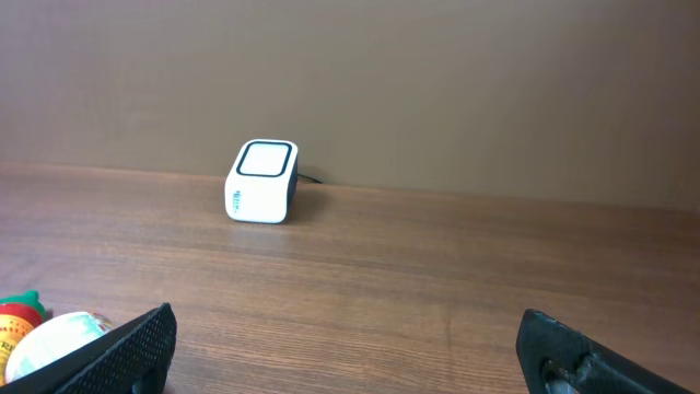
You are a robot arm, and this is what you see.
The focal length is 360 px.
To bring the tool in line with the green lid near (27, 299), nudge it left.
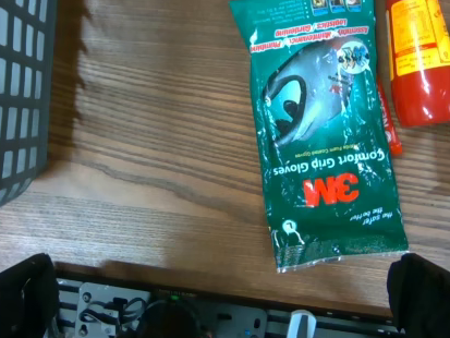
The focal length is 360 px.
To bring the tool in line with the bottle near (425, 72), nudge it right.
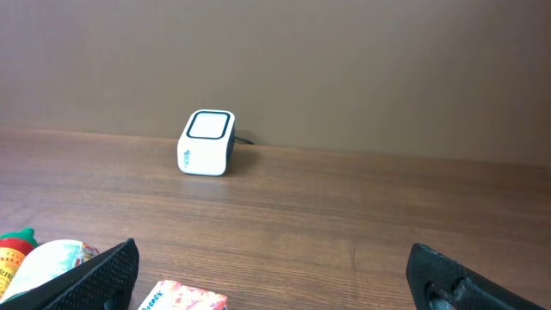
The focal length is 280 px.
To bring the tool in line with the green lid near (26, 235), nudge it left.
